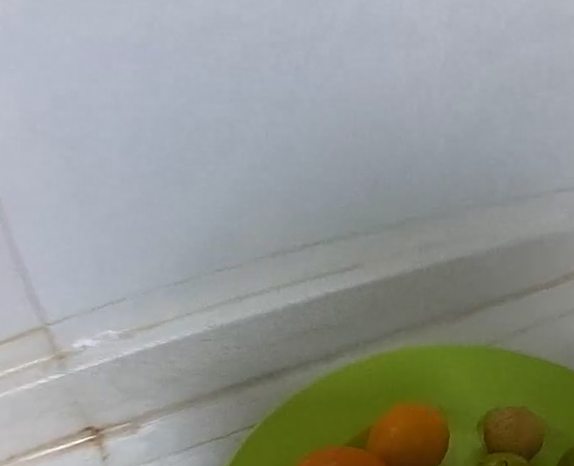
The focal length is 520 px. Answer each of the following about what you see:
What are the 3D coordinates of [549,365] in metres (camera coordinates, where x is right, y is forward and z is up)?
(0.131, 0.231, -0.061)

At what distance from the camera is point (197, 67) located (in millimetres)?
203

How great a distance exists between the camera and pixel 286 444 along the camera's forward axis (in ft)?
0.686

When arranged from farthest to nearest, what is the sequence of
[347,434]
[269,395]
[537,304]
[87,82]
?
1. [537,304]
2. [269,395]
3. [347,434]
4. [87,82]

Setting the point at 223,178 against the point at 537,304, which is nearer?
the point at 223,178

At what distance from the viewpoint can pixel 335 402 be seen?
0.228 metres

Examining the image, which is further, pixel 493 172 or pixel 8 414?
pixel 493 172

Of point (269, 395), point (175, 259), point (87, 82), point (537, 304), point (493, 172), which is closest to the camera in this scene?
point (87, 82)

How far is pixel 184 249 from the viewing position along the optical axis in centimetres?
23.7

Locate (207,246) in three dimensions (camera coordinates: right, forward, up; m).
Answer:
(-0.037, 0.241, -0.005)

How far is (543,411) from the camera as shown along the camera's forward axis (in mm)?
215

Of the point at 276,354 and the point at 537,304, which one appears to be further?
the point at 537,304

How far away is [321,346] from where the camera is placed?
0.273m

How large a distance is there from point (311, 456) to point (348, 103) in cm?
15.3

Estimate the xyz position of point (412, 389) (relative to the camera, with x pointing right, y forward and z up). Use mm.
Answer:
(60, 234, -73)

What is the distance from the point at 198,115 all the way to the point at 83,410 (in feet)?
0.495

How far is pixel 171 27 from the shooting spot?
0.191m

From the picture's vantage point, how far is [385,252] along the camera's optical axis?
27.7 cm

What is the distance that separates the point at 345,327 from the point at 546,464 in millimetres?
126

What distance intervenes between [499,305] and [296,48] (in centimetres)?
20.2

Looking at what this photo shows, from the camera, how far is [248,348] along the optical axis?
0.847 feet

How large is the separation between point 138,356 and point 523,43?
25.4 cm

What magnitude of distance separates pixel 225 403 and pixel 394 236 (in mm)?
125
